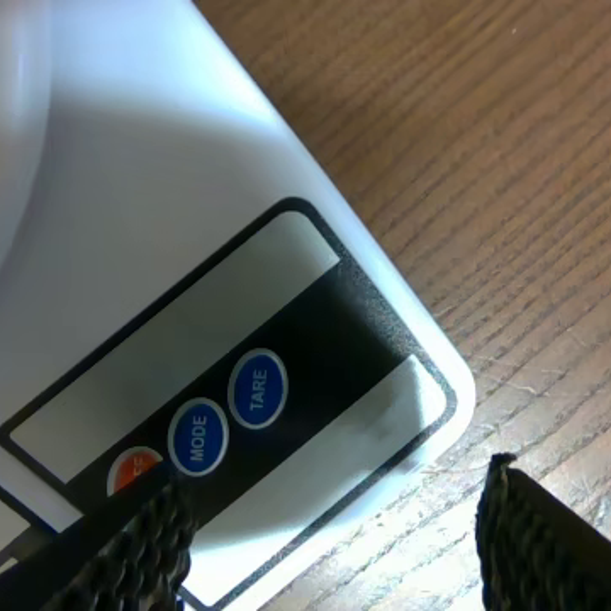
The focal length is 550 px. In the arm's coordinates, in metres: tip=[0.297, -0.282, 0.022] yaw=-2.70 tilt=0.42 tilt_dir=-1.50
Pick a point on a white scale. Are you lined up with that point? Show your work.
White scale: pixel (177, 319)
Where the gripper would land: (326, 472)
Offset right in the picture ≈ -0.028 m
Offset up in the picture ≈ 0.031 m
Picture right, in the arm's axes = (cos(yaw), sin(yaw)) = (cos(-2.70), sin(-2.70)) = (-0.904, -0.427)
Picture up, in the arm's axes = (-sin(yaw), cos(yaw)) = (0.427, -0.904)
Move = offset right · picture right + offset up · picture up = -0.028 · (-0.904, -0.427) + 0.031 · (0.427, -0.904) = (0.039, -0.016) m
Goal = tip + move = (0.297, -0.282) + (0.039, -0.016) = (0.336, -0.298) m
Distance to move = √(0.039² + (-0.016)²) = 0.042 m
Lined up (within 0.02 m)? 0.042 ≥ 0.02, so no
